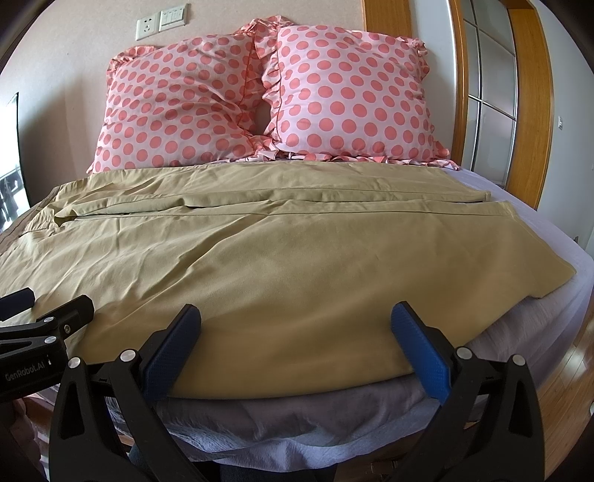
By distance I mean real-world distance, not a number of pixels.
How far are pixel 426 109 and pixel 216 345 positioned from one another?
23.99 inches

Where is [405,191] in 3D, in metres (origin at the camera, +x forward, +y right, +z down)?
(0.275, 0.144, -0.066)

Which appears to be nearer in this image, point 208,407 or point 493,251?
point 208,407

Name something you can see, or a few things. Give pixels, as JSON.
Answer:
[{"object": "bed", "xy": [566, 246]}]

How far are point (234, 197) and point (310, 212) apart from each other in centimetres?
8.9

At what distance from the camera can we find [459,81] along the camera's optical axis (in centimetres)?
49.7

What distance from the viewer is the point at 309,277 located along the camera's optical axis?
0.146m

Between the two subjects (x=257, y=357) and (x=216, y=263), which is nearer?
(x=257, y=357)

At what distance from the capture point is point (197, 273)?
147mm

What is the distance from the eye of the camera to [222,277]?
146 millimetres

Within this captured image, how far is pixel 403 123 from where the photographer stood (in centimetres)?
40.7

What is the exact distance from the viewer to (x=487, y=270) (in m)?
0.143

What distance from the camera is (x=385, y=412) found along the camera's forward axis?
0.237 feet

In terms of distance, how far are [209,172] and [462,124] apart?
0.835 metres

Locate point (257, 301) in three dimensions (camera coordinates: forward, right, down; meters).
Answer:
(0.128, -0.023, 0.035)

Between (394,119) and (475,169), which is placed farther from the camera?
(475,169)

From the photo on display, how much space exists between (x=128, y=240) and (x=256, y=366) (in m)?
0.184

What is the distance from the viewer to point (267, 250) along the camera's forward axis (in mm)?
171
